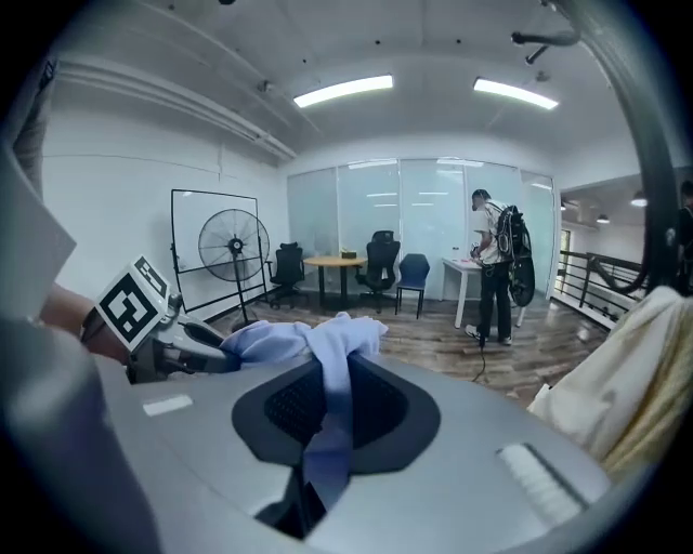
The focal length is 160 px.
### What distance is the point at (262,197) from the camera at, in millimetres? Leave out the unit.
2647

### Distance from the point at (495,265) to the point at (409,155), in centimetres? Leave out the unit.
215.4

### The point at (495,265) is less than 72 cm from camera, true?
No.

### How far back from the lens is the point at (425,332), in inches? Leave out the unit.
66.4

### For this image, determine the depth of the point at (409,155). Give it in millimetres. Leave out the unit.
2234

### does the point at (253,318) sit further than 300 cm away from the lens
No.

